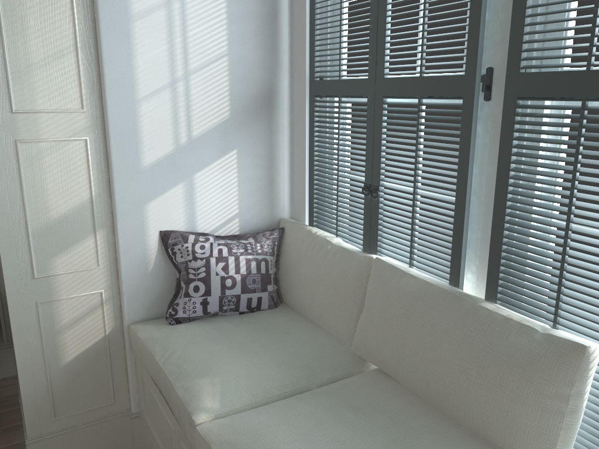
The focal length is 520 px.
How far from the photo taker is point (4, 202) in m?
1.84

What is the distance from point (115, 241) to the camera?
2.07m

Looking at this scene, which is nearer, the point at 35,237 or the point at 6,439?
the point at 35,237

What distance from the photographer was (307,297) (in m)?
2.06

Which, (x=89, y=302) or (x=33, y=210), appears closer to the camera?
(x=33, y=210)

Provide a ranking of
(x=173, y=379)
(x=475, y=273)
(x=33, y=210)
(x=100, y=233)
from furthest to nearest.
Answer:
(x=100, y=233), (x=33, y=210), (x=173, y=379), (x=475, y=273)

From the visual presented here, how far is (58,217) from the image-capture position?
1.94 metres

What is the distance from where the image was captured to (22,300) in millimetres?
1941

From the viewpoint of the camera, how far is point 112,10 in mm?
1855

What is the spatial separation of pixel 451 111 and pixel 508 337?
0.65 metres

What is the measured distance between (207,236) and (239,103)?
0.57m

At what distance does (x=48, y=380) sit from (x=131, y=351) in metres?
0.33

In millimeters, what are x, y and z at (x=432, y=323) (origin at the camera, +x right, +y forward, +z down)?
(387, 1507, 288)

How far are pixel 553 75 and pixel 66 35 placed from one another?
62.0 inches

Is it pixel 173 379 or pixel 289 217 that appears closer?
pixel 173 379

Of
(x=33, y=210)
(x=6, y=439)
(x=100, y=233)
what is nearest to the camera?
(x=33, y=210)

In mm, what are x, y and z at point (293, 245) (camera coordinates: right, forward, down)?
(-24, 2217, 89)

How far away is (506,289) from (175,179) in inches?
52.1

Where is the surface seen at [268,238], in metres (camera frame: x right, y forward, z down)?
(-0.14, 2.24, 0.06)

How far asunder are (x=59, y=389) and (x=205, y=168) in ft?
3.49

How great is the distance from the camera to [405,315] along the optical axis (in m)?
1.60

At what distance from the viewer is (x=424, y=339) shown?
4.97ft

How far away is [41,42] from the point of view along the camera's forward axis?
5.90 ft
